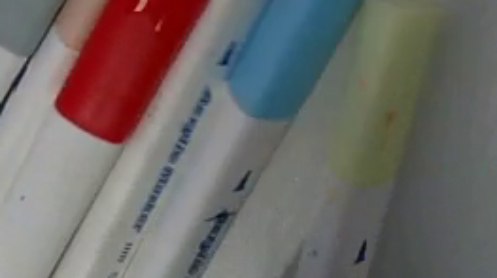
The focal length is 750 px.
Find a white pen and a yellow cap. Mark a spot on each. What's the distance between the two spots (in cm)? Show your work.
White pen: pixel (282, 57), depth ≈ 11.8 cm
Yellow cap: pixel (395, 23), depth ≈ 11.3 cm
Gap in the image plane ≈ 1.8 cm
Depth gap = 11.8 - 11.3 = 0.5 cm
Distance = √(gap in the image plane² + depth gap²) = √(1.8² + 0.5²) = 1.9 cm
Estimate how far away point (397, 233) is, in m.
0.139
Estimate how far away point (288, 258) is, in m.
0.144
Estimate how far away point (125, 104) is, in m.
0.123
